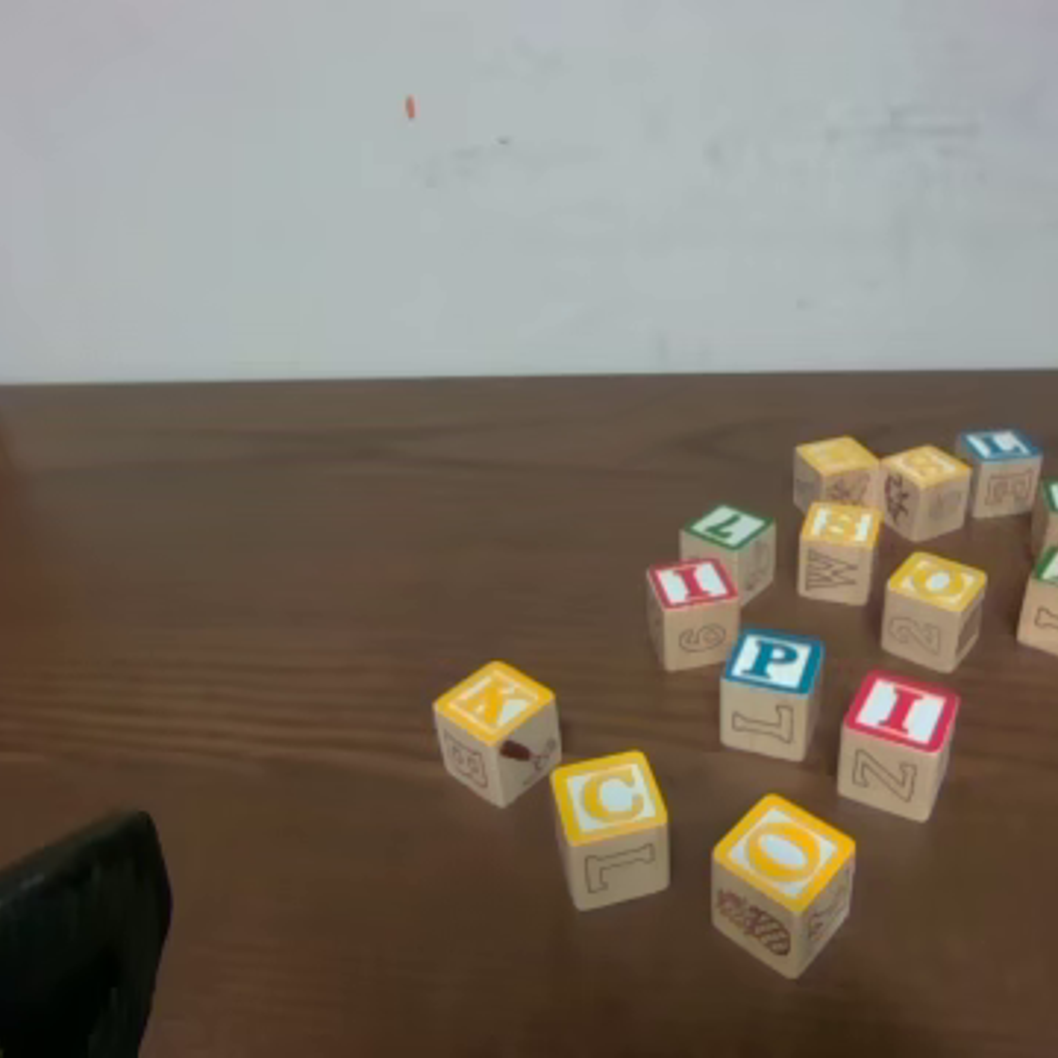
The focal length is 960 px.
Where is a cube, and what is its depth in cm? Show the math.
Pixel: (789, 853)
Endpoints: (739, 945), (822, 821)
Apparent span = sqrt((822 - 739)^2 + (945 - 821)^2) = 149 px
Actual span ≈ 4.1 cm
Distance = focal length * actual span / apparent span = 960 * 4.1 / 149 = 26.4 cm
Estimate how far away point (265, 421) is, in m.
0.591
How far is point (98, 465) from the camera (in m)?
0.557
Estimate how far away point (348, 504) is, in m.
0.497
